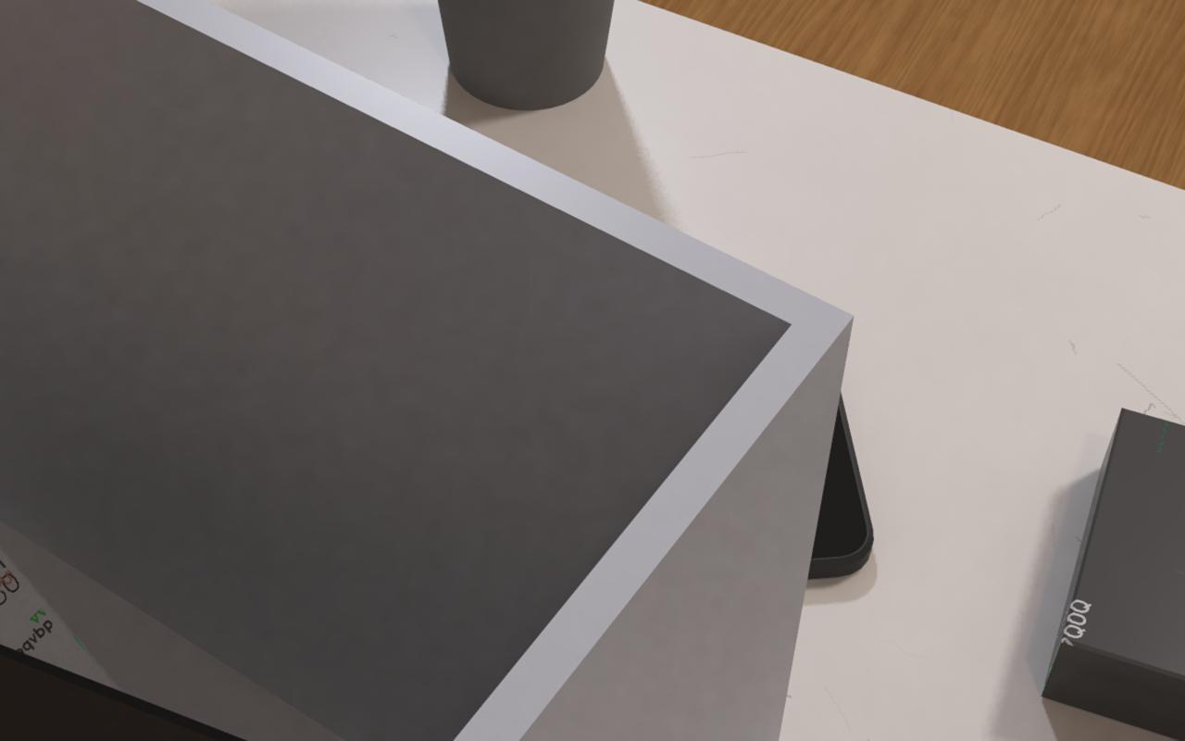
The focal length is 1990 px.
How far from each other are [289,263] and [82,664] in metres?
0.113

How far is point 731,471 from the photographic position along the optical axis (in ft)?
0.856

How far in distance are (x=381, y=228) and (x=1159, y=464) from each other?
26.1cm

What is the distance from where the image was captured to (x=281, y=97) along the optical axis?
0.314 metres

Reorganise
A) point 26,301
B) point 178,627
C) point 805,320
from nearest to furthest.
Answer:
point 805,320
point 26,301
point 178,627

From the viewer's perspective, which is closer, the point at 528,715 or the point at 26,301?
the point at 528,715

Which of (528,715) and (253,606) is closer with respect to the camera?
(528,715)

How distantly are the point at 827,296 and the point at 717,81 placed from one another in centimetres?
9.6

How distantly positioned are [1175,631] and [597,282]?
9.33 inches

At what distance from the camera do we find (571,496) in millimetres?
343

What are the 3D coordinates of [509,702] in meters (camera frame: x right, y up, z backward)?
(-0.010, -0.040, -0.238)

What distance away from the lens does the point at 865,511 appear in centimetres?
51.9

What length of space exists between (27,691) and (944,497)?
275 millimetres

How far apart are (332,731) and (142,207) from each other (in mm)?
166

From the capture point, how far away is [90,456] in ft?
1.492

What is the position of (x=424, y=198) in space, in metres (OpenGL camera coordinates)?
(-0.026, 0.027, -0.309)

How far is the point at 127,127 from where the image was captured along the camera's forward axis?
348 millimetres

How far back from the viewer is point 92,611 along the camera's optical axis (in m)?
0.501

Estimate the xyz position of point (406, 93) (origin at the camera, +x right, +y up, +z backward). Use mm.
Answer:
(-59, 88, -631)

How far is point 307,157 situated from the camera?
0.321 m

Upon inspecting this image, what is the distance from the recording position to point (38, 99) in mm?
360

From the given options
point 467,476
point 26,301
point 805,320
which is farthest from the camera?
point 26,301

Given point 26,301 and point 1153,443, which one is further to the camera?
point 1153,443
